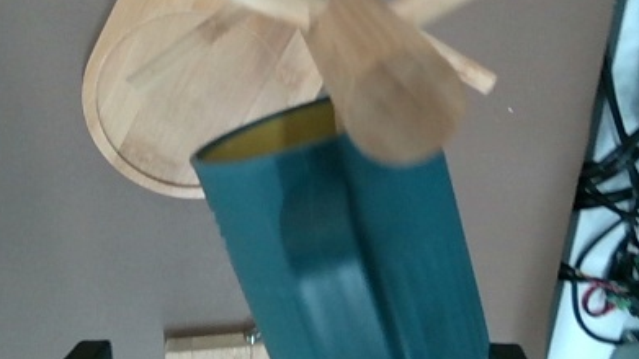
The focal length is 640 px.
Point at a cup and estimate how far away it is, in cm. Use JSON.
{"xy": [347, 248], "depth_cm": 15.0}
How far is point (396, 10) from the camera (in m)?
0.157
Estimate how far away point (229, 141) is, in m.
0.208
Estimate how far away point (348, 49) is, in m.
0.130
